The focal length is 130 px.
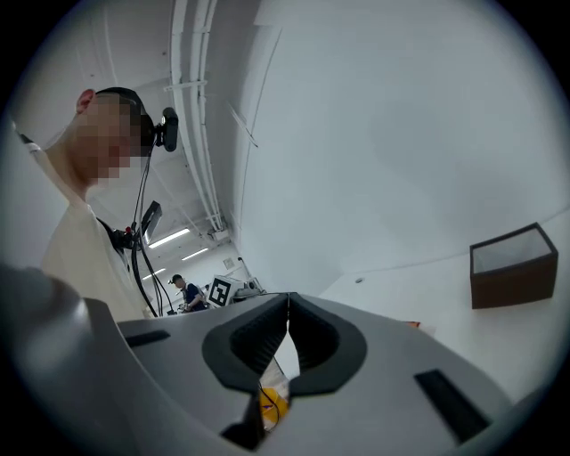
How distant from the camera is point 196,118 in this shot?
1109mm

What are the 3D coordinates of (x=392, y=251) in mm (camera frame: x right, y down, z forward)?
(479, 106, 515)

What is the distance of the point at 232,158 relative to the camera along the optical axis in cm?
188.7

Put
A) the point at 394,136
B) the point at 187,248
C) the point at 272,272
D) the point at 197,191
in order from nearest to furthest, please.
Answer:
the point at 394,136
the point at 272,272
the point at 197,191
the point at 187,248

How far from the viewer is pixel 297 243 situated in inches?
49.29

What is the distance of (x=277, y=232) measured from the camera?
1.536 meters

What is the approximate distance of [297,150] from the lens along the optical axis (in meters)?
0.762

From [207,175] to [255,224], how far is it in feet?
3.976

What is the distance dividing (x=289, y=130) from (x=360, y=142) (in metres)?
0.482

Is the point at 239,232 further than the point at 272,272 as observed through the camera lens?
Yes

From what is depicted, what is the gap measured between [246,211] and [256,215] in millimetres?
499

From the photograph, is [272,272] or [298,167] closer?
[298,167]

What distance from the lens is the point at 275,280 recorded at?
2574 mm

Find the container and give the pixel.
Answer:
(514, 264)

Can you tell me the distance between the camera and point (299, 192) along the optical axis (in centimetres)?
92.0

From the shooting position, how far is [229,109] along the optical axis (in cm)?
130.1

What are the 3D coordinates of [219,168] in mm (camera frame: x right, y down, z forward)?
(-1623, -1443, 2925)

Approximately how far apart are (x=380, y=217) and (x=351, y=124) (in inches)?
16.26
